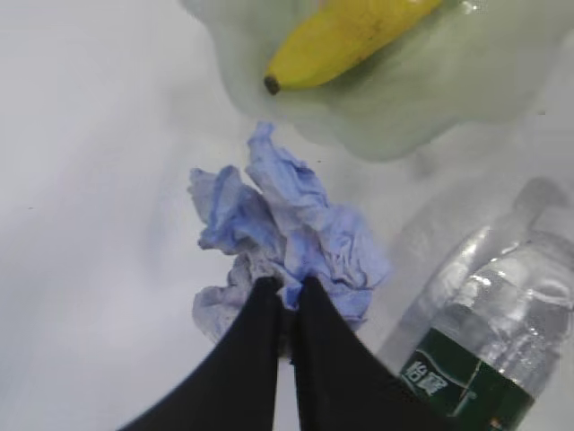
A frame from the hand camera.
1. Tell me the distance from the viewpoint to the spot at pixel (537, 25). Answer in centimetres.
I'd say 29.1cm.
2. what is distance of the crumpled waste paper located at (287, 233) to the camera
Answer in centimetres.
Approximately 12.5cm.
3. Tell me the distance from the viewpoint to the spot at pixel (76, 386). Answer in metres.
0.259m from the camera.
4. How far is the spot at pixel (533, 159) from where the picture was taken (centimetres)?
Estimated at 28.4cm.
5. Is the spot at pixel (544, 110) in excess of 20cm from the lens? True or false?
true
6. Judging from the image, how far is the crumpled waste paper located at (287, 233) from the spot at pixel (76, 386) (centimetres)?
20.8cm
